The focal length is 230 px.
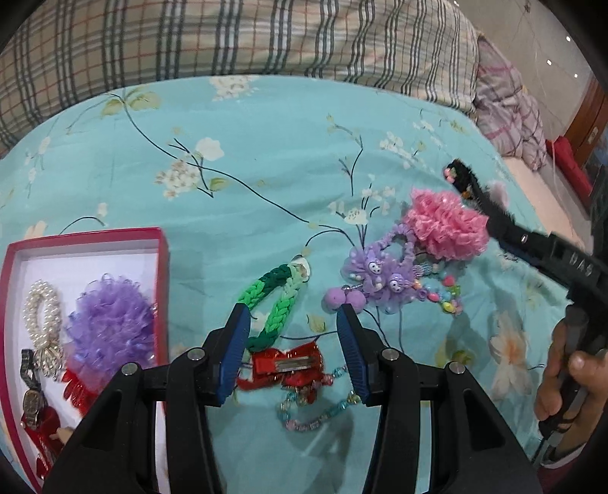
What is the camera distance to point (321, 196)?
8.57 inches

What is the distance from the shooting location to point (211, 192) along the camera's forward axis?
204mm

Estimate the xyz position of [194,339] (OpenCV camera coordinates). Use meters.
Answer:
(-0.072, 0.067, 0.154)

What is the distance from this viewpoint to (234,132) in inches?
8.81

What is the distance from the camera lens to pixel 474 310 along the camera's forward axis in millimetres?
178

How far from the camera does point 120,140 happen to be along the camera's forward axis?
179 mm

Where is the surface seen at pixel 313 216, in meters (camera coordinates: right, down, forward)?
(0.019, -0.029, 0.212)

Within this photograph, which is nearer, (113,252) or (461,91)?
(113,252)

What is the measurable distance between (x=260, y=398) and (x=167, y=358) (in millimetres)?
72

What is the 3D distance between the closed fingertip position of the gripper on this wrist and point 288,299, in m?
0.040

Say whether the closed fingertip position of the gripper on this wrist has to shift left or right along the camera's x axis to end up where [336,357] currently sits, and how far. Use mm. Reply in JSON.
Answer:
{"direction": "right", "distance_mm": 34}

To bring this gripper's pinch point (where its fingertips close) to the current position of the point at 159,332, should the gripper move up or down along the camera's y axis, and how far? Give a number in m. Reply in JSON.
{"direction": "down", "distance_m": 0.019}

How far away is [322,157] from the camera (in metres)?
0.230

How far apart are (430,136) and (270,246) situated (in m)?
0.307

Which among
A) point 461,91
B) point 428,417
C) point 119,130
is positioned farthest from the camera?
point 461,91

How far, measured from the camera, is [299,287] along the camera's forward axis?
0.578ft

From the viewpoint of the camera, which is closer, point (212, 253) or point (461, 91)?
point (212, 253)

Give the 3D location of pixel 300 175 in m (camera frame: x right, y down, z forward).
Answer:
(0.008, -0.072, 0.221)

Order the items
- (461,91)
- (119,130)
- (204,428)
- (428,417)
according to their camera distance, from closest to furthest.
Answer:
(204,428)
(428,417)
(119,130)
(461,91)

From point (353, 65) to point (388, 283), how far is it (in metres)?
0.378

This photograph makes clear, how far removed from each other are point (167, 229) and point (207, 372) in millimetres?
151

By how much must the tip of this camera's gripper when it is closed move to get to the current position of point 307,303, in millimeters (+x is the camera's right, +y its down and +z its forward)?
(12, 8, 51)

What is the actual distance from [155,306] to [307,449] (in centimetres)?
14.9

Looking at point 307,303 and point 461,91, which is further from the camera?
point 461,91

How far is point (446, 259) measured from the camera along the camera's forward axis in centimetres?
19.8

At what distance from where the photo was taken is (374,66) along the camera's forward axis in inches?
12.49

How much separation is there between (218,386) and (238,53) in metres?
0.355
